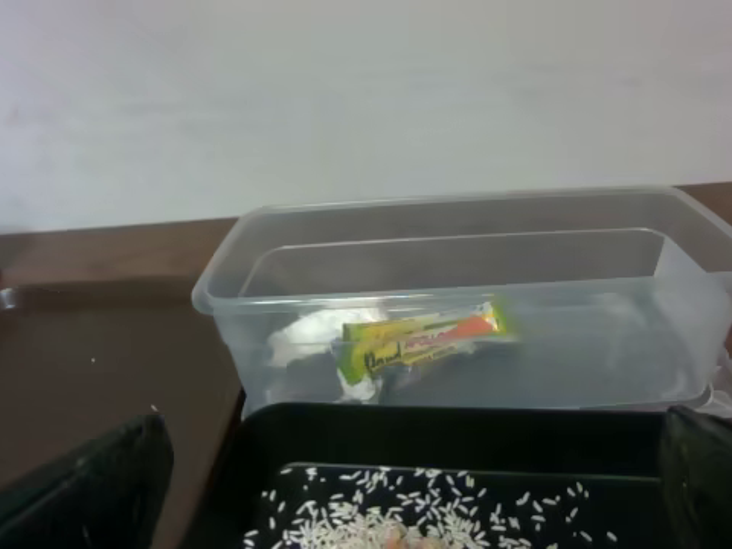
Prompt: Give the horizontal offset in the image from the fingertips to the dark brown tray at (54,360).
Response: Left by 27.8 centimetres.

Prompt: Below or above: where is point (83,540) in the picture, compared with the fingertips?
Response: Below.

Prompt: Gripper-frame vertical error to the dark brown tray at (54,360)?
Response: Down by 15.3 centimetres.

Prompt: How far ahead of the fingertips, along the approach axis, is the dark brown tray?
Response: 24.9 centimetres.

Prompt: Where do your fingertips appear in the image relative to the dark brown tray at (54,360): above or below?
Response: Below.

